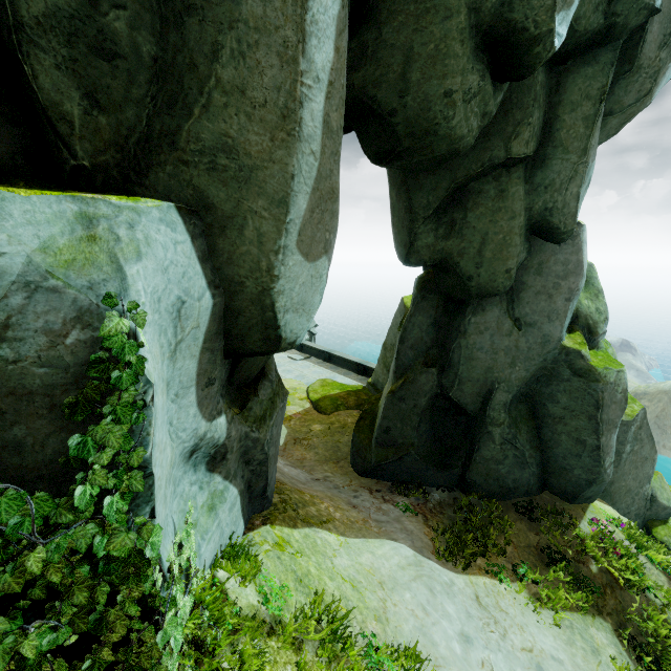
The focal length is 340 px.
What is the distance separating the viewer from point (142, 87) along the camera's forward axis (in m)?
3.01

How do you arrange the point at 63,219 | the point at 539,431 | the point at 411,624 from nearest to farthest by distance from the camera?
the point at 63,219
the point at 411,624
the point at 539,431

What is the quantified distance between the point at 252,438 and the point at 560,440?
8.75m

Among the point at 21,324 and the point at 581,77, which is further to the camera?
the point at 581,77

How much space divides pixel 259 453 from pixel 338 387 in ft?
43.2

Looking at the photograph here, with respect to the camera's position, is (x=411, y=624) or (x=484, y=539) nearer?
(x=411, y=624)

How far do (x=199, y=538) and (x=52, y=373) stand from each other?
2.92 meters

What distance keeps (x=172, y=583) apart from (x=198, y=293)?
2.57 metres

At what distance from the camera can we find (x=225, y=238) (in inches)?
139

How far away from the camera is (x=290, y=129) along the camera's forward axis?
3.35 m

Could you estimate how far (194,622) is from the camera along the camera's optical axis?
11.9 ft

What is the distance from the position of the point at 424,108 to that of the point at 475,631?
9.39 meters

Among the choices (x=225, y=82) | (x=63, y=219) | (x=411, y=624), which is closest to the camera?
(x=63, y=219)

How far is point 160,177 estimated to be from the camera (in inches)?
130

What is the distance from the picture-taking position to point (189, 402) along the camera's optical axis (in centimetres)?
374

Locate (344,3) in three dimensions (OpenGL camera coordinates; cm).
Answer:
(9, 333, -337)

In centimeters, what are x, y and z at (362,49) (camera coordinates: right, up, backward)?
(43, 463, -544)

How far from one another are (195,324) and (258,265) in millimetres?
909

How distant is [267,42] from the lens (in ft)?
9.92

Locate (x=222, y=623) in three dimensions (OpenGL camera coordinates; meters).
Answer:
(-1.29, -3.29, -3.84)

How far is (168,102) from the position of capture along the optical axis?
312 centimetres

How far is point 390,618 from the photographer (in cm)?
572

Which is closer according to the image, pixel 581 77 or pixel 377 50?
pixel 377 50
